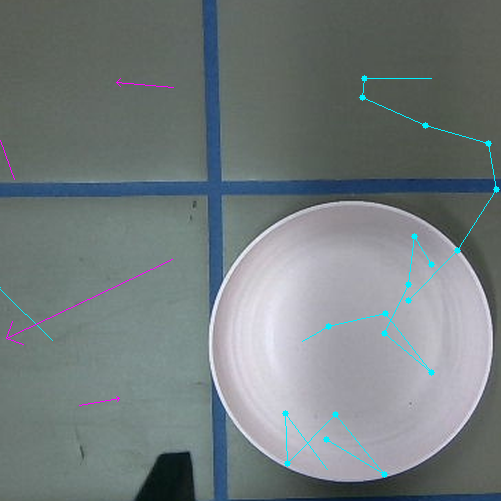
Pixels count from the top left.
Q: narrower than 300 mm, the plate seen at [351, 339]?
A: yes
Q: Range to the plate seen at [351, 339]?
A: 472 mm
